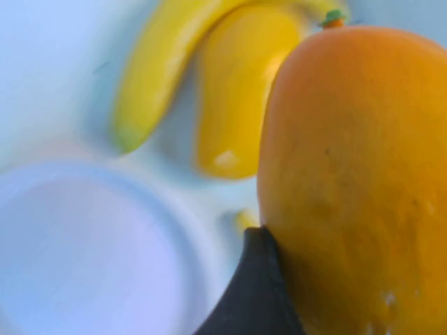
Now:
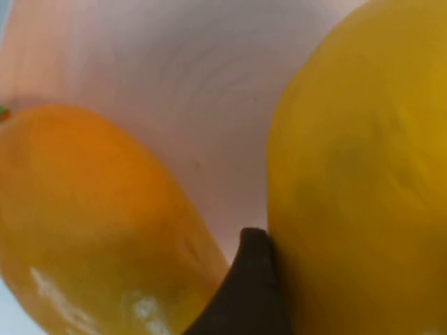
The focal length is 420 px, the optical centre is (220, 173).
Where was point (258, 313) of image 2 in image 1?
on the gripper
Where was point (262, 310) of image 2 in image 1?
on the gripper
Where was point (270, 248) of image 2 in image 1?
on the gripper
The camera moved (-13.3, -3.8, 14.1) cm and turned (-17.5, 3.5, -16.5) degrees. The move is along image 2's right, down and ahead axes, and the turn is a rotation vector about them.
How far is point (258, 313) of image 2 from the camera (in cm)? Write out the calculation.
In image 1: it moves with the camera, so can't triangulate
Depth ≈ 7.2 cm
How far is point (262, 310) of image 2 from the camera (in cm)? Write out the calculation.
In image 1: it moves with the camera, so can't triangulate
Depth ≈ 7.3 cm
